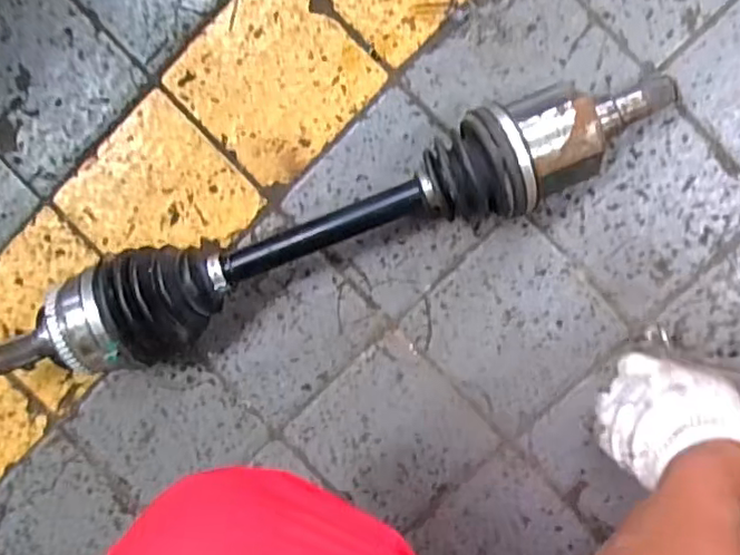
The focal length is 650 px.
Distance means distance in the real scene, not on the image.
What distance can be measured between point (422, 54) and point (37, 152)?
1.167 ft

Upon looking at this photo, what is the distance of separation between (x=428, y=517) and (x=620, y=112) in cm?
39.5

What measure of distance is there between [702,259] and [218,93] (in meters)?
0.45

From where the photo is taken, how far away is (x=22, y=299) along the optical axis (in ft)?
2.01

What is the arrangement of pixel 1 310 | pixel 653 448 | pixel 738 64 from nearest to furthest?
pixel 653 448 → pixel 738 64 → pixel 1 310

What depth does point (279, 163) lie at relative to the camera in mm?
580

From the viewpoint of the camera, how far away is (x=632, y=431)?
1.649ft

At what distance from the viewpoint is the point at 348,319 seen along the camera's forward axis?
23.46 inches

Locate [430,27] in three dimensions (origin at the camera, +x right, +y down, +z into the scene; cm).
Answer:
(5.2, -21.4, 55.6)

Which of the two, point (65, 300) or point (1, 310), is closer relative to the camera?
point (65, 300)

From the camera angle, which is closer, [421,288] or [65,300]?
[65,300]

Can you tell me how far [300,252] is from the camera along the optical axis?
543 mm

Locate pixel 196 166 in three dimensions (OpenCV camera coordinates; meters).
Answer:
(-0.156, -0.100, 0.584)

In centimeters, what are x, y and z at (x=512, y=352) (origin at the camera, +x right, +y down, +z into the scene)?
(12.8, 6.8, 58.4)

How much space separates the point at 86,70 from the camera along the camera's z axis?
0.57 meters

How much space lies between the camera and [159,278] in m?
0.52

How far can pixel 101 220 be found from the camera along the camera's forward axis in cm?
59.6

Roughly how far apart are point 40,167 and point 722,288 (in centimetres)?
61.4

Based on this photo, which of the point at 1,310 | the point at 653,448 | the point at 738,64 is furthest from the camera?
the point at 1,310

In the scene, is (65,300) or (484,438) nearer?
(65,300)

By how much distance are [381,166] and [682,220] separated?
26.4cm

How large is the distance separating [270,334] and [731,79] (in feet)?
1.49

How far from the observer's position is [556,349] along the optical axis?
581mm
